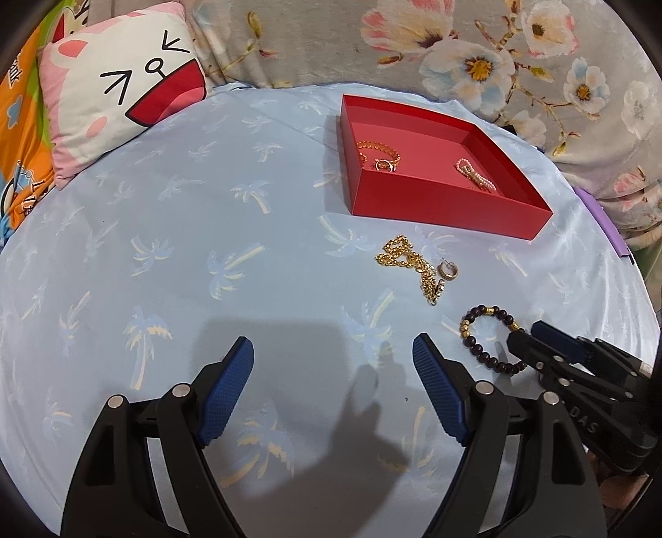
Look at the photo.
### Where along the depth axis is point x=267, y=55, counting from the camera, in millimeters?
386 mm

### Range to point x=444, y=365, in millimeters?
86 mm

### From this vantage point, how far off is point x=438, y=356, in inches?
3.6 in

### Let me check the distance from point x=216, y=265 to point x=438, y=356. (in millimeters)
155 mm

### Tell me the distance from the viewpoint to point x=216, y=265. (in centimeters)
17.2 cm

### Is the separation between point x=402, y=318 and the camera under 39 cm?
yes

